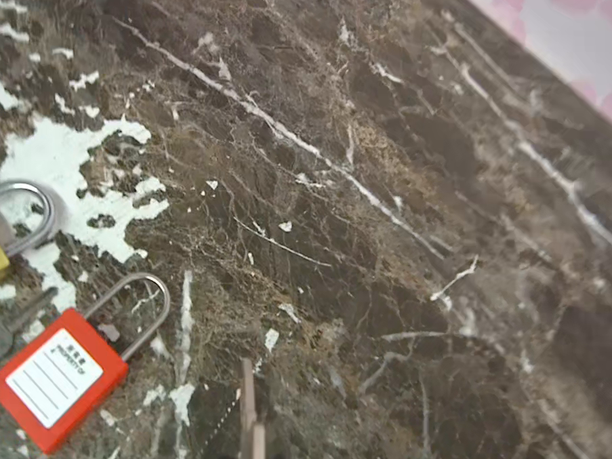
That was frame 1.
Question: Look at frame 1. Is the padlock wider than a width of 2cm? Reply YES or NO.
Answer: YES

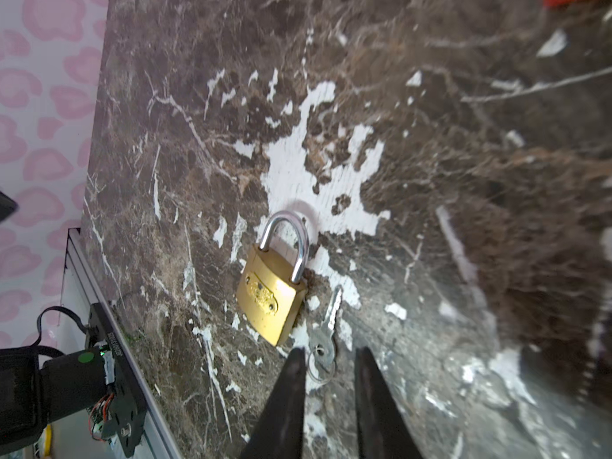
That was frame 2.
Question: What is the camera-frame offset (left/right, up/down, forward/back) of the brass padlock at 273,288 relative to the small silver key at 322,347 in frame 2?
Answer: left: 3.0cm, up: 3.1cm, forward: 0.3cm

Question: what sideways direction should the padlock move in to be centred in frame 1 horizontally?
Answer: right

